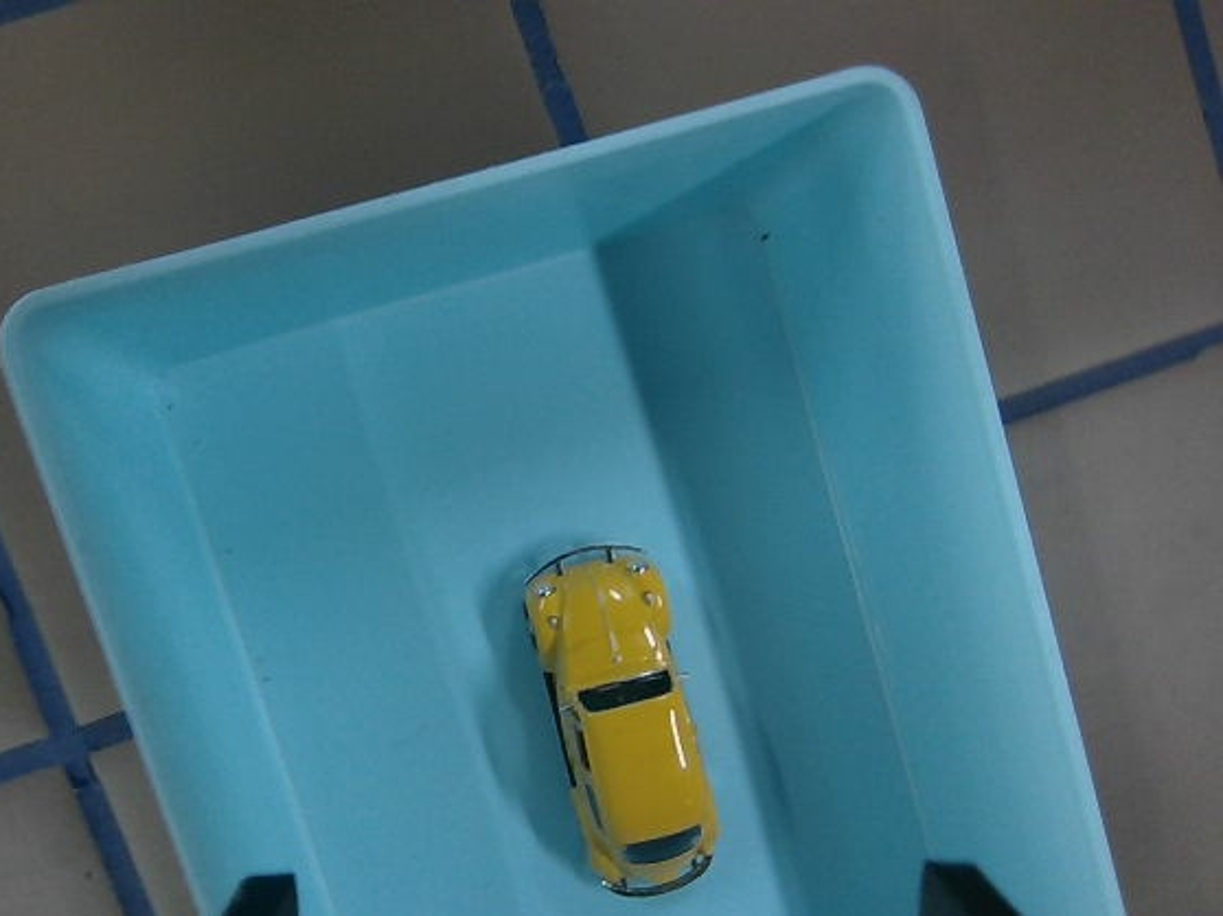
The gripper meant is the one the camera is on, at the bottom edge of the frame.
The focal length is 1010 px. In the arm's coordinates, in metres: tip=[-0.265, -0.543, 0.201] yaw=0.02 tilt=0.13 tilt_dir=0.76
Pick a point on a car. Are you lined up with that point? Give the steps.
Car: pixel (597, 601)
Spot straight below the gripper: (507, 689)
Gap right in the image ≈ 0.028 m
Gap up in the image ≈ 0.033 m
Image right, in the arm's axes = (cos(yaw), sin(yaw)) = (cos(0.02), sin(0.02)) = (1.000, 0.020)
Image up, in the arm's axes = (-sin(yaw), cos(yaw)) = (-0.020, 1.000)
Move = gap right × image right + gap up × image up = 0.028 × (1.000, 0.020) + 0.033 × (-0.020, 1.000) = (0.027, 0.034) m
New position = tip + move = (-0.265, -0.543) + (0.027, 0.034) = (-0.238, -0.509) m
Length of the move = √(0.027² + 0.034²) = 0.043 m
Lined up (within 0.02 m)? 0.043 ≥ 0.02, so no
